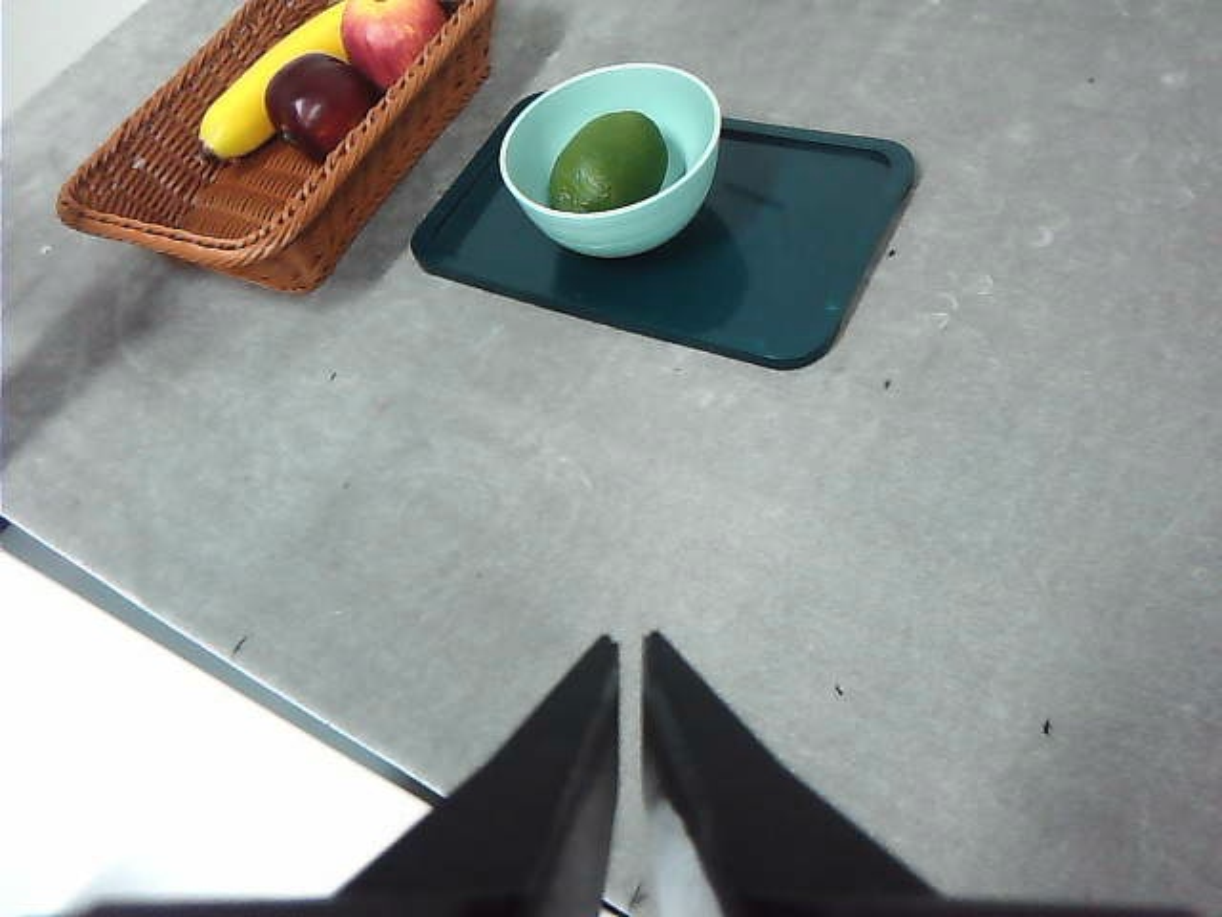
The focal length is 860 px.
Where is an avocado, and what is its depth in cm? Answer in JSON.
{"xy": [606, 161], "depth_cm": 44.5}
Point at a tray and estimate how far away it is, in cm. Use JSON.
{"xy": [781, 247], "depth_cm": 46.6}
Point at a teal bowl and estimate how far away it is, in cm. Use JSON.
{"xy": [611, 216], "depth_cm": 42.3}
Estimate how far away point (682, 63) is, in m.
0.578
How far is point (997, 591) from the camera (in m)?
0.347
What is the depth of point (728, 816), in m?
0.076
